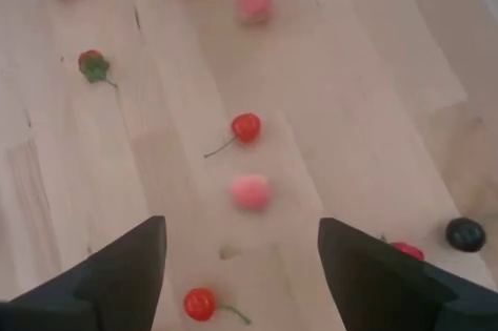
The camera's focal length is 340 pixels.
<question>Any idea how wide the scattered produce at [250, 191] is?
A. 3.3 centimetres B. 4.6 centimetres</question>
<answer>A</answer>
